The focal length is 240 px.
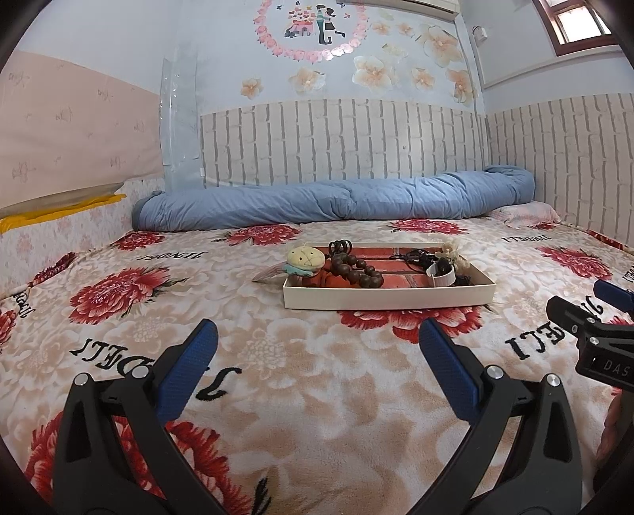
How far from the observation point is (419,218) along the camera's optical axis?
0.944 m

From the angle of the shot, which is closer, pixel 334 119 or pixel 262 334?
pixel 262 334

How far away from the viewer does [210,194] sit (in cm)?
96.2

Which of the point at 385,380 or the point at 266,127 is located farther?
the point at 266,127

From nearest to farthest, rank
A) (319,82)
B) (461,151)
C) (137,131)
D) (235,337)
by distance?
1. (235,337)
2. (137,131)
3. (319,82)
4. (461,151)

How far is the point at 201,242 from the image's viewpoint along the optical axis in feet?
2.463

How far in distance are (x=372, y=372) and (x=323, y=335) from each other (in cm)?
8.4

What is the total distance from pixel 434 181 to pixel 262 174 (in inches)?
35.87

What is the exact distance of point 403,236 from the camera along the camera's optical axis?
67.2cm

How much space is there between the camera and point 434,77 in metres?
1.121

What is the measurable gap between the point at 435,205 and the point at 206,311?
3.017ft

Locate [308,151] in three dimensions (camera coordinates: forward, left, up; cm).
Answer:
(127.8, 4.4, 55.7)

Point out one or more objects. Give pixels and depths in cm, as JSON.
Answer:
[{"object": "rolled blue quilt", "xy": [337, 202], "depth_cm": 93.3}, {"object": "shallow white tray", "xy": [388, 297], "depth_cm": 32.3}]

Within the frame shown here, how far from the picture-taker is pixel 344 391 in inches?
7.91

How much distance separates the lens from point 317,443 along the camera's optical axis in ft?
0.479

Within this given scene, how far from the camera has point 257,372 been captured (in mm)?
226

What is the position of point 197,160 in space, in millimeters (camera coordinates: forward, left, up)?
(1253, 704, 541)

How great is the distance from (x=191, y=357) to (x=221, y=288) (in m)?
0.353
